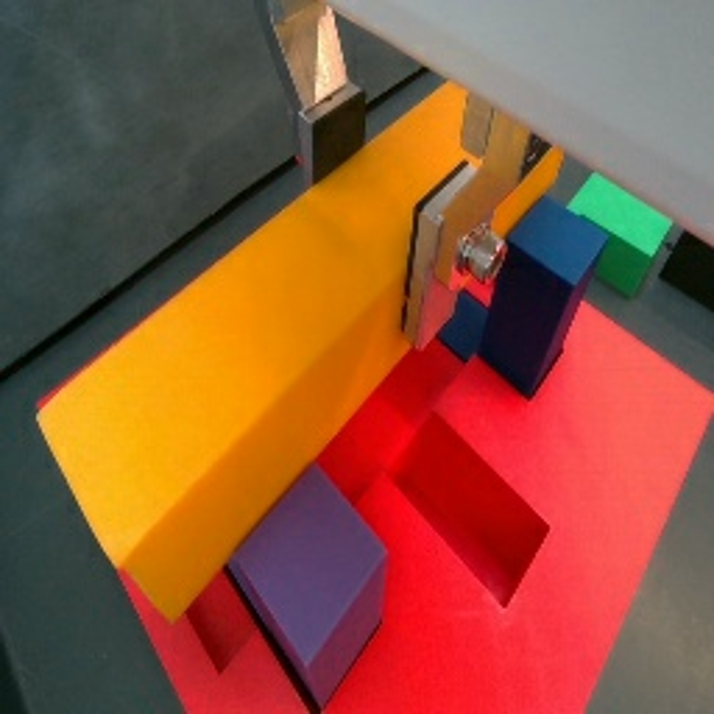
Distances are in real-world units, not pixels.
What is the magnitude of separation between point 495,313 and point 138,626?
203mm

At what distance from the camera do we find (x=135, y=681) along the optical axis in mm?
199

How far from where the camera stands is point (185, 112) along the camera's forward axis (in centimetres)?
33.4

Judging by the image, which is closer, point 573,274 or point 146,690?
point 573,274

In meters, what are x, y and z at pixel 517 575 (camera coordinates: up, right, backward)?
(-0.076, 0.079, -0.204)

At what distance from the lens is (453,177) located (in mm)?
111

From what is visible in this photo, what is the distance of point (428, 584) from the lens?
6.52 inches

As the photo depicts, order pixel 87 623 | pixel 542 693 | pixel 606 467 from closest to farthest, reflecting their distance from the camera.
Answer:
pixel 542 693 → pixel 606 467 → pixel 87 623

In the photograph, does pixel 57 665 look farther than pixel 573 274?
Yes

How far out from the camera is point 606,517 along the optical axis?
177 mm

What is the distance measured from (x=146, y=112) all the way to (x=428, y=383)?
25.9cm

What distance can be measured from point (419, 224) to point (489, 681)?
0.397ft

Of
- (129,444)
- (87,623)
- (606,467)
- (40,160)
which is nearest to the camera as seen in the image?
(129,444)

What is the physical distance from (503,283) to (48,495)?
25.6cm

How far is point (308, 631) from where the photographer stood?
0.354 ft

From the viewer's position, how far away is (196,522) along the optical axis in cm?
9.6

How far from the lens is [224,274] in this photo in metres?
0.116

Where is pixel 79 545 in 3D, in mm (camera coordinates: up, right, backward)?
(-74, -143, -230)

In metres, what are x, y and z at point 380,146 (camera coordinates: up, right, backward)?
(0.053, 0.011, -0.144)

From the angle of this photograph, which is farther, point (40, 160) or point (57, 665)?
point (40, 160)

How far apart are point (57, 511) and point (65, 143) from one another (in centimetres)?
18.6

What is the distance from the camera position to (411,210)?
129mm

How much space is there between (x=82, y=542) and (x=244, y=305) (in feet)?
0.610
